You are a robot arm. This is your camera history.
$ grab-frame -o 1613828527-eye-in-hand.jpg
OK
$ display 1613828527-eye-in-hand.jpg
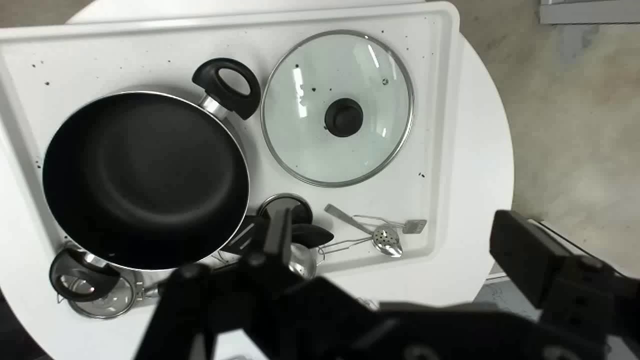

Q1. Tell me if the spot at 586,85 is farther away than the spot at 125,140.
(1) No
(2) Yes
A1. (2)

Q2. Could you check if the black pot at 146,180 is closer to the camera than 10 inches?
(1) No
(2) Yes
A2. (1)

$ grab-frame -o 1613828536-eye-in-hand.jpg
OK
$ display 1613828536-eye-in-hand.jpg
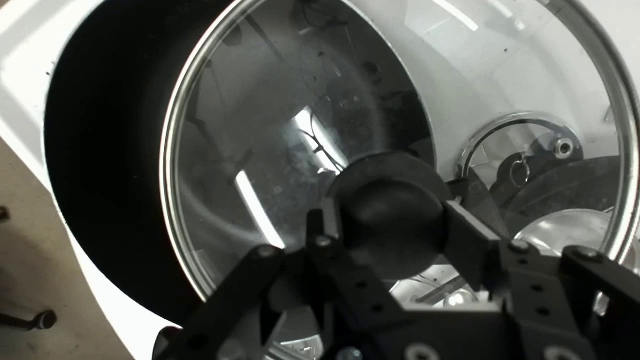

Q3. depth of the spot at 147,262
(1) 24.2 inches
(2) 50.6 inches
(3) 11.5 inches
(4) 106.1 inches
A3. (3)

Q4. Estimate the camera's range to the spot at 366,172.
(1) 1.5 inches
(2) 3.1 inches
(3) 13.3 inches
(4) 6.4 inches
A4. (4)

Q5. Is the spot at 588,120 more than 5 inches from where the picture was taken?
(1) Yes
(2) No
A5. (1)

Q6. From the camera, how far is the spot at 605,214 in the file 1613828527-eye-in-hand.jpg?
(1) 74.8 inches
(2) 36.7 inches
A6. (1)

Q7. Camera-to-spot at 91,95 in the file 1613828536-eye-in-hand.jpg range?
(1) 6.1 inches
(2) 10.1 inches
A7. (2)

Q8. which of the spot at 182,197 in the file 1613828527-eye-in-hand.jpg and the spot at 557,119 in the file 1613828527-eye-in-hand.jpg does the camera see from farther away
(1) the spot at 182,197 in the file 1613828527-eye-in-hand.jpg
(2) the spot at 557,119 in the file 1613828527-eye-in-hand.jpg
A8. (2)

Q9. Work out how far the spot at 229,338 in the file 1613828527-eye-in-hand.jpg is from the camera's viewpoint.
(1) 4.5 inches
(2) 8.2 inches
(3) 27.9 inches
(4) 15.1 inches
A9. (3)

